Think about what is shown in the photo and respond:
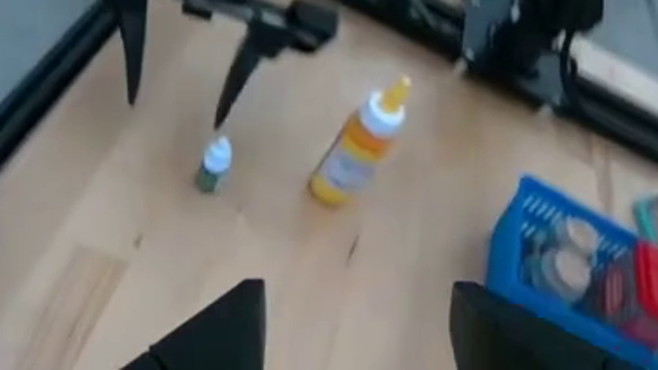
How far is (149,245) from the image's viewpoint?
0.36 metres

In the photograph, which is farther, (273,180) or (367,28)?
(367,28)

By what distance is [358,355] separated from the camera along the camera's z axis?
369 millimetres

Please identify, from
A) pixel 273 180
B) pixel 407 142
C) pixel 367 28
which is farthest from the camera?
pixel 367 28

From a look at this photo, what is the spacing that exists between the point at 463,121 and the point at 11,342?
1.409 feet

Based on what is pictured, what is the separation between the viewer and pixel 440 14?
0.64m

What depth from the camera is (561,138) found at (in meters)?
0.61

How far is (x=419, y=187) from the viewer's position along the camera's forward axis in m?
0.48

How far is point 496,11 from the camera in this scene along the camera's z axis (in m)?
0.66

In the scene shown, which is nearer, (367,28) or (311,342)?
(311,342)

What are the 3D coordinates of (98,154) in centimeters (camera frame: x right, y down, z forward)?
(-15.6, -2.1, 38.0)

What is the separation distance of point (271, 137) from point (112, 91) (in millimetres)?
123

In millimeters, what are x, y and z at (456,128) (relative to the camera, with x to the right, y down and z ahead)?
(122, -54, 553)

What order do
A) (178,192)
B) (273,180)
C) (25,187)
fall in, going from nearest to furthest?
(25,187)
(178,192)
(273,180)

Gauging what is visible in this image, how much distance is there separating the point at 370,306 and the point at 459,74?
313 millimetres

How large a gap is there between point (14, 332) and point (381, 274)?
23.9cm

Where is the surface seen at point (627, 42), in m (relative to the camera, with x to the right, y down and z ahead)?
(1.449, -0.689, 2.825)

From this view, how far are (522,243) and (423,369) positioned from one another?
15.0 centimetres

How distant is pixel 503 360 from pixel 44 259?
1.015ft

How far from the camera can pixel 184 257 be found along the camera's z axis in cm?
36.1

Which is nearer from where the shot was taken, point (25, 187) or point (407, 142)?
point (25, 187)

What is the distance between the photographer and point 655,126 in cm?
68.1

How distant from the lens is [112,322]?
319 millimetres
